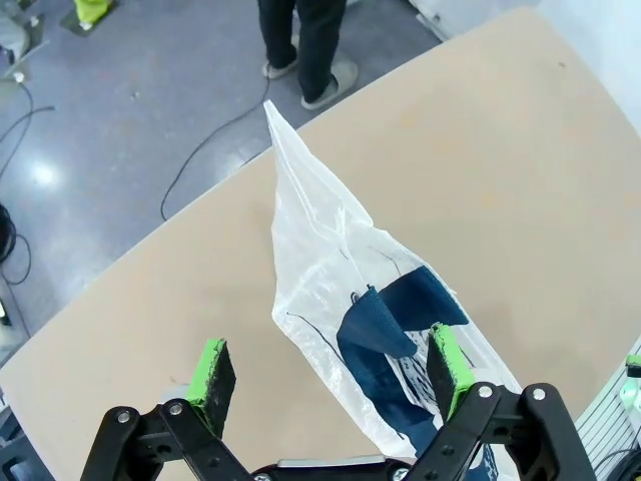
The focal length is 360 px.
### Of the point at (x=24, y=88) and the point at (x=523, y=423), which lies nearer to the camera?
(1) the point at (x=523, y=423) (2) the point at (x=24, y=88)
(1) the point at (x=523, y=423)

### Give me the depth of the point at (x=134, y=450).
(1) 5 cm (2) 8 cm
(2) 8 cm

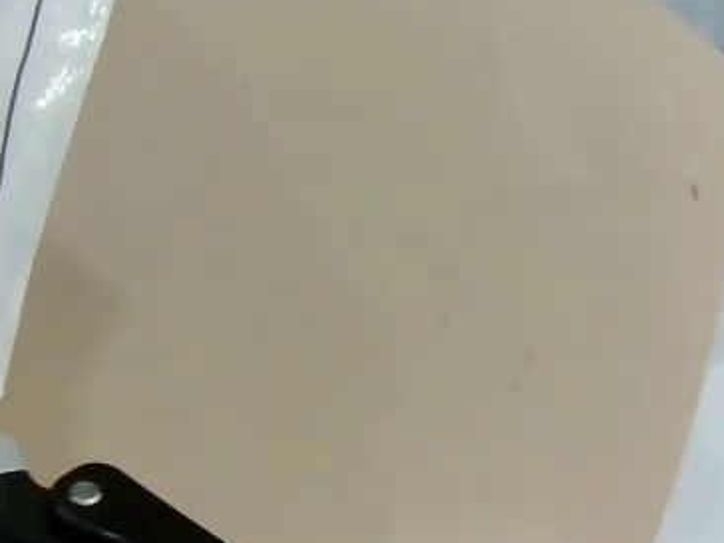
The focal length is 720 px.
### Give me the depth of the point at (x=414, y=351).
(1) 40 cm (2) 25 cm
(1) 40 cm

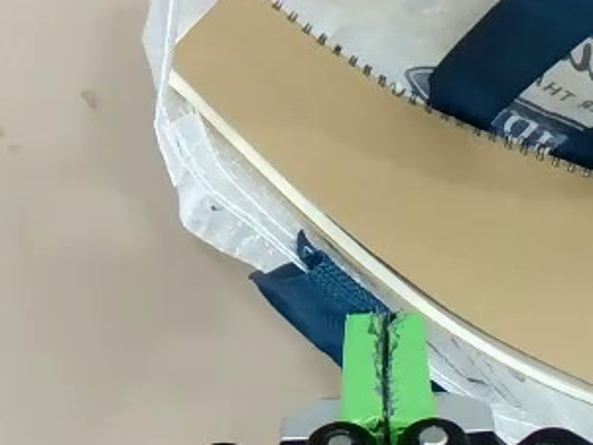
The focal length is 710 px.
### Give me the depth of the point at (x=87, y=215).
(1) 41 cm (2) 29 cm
(1) 41 cm

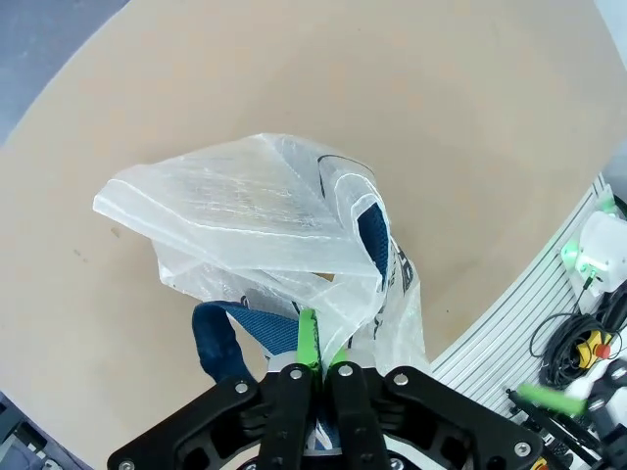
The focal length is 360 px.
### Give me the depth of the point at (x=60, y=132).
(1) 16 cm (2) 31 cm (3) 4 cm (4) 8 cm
(2) 31 cm

